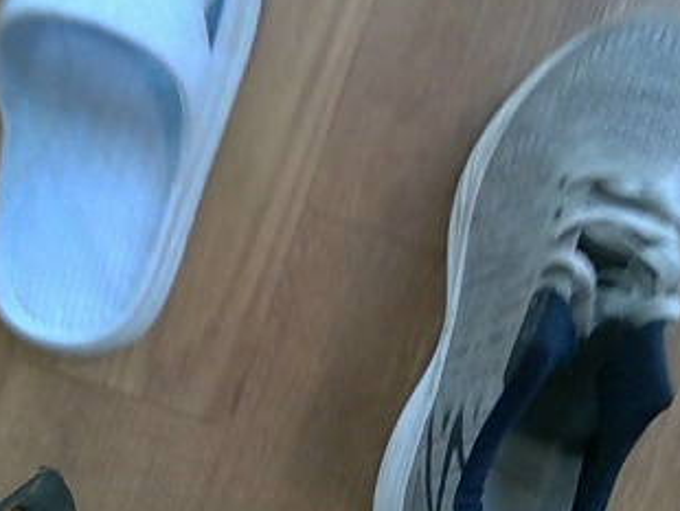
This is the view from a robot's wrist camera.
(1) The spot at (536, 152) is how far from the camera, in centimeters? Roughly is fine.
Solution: I'd estimate 33 cm.
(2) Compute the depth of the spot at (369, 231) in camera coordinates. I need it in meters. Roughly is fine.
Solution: 0.39 m, roughly.
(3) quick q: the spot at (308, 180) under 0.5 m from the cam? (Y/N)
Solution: Y.
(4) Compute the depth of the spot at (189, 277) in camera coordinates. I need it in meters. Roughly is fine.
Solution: About 0.40 m from the camera.
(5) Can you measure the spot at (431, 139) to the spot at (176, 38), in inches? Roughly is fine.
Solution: It's about 5 in.
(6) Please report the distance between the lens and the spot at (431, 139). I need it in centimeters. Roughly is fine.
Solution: Close to 40 cm.
